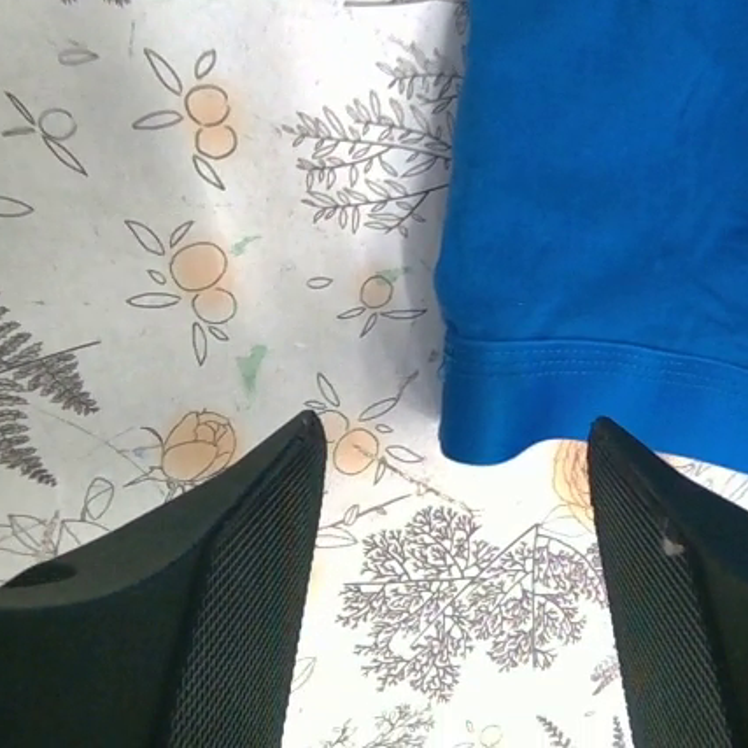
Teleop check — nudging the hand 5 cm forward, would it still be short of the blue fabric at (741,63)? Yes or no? Yes
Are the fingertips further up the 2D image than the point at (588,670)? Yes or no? Yes
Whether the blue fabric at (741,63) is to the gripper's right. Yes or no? Yes
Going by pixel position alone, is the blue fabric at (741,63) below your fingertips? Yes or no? No
